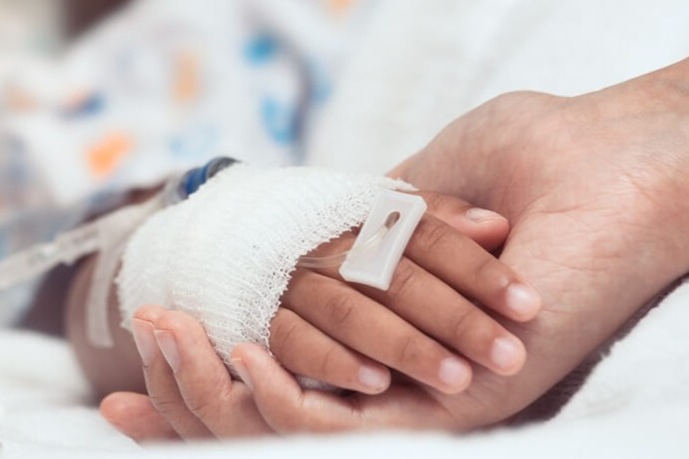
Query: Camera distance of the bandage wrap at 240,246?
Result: It's about 432 millimetres away.
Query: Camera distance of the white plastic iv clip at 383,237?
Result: It's about 420 millimetres away.
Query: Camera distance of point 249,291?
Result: It's about 427 millimetres away.
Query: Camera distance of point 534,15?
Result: It's about 605 millimetres away.
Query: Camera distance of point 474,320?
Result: It's about 395 millimetres away.
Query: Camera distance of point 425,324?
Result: It's about 406 millimetres away.
